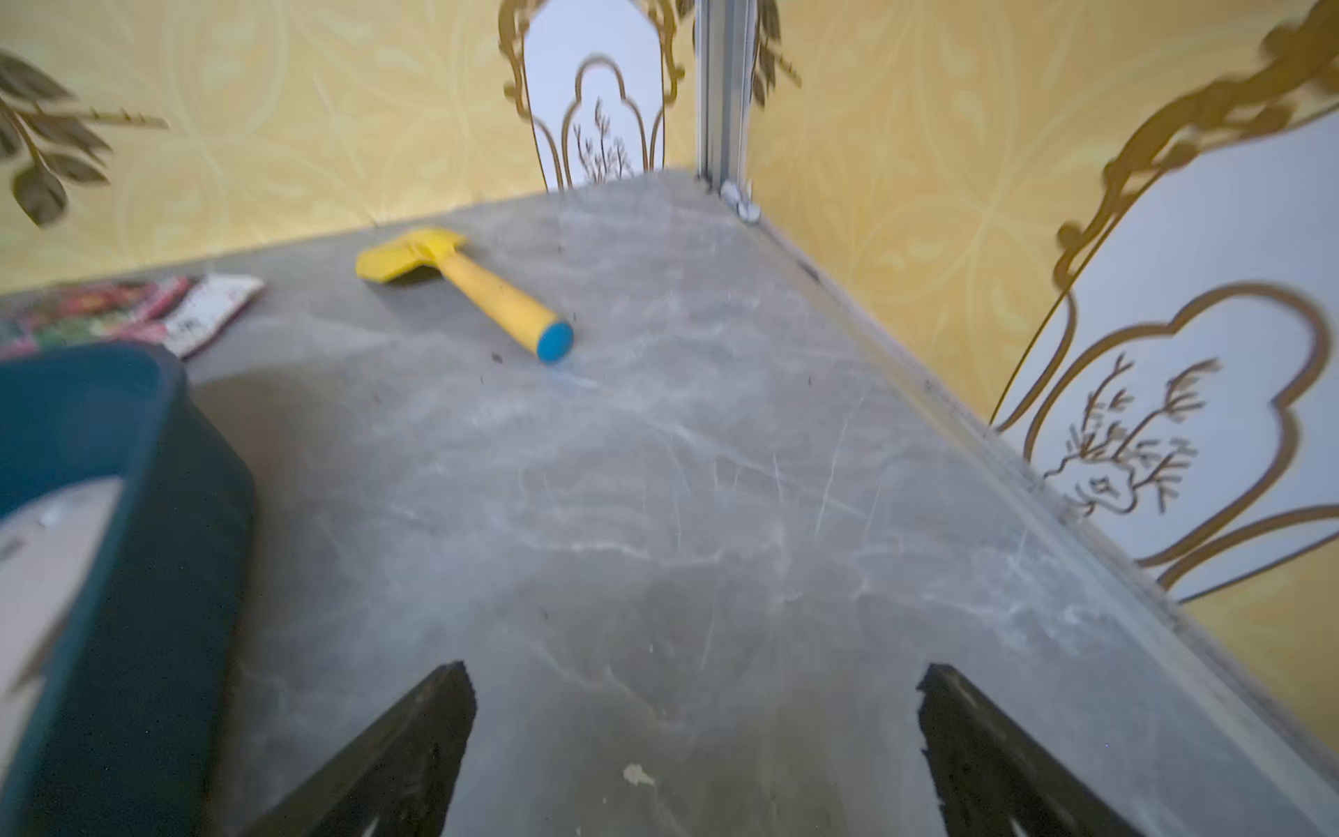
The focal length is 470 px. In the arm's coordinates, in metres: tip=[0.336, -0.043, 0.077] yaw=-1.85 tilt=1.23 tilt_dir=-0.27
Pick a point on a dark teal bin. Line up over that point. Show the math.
Dark teal bin: at (127, 725)
Where the gripper would land: (684, 766)
Error right in the image ≈ -0.139 m
Error up in the image ≈ 0.000 m
Image right, in the arm's axes = (cos(yaw), sin(yaw)) = (cos(-1.85), sin(-1.85)) = (-0.276, -0.961)
Image up, in the arm's axes = (-sin(yaw), cos(yaw)) = (0.961, -0.276)
Move = error right · image right + error up · image up = -0.139 · (-0.276, -0.961) + 0.000 · (0.961, -0.276) = (0.038, 0.134) m
Goal = tip + move = (0.336, -0.043) + (0.038, 0.134) = (0.374, 0.091) m
Length of the move = √(0.038² + 0.134²) = 0.139 m
Lined up to begin with (within 0.02 m)? 0.139 ≥ 0.02, so no
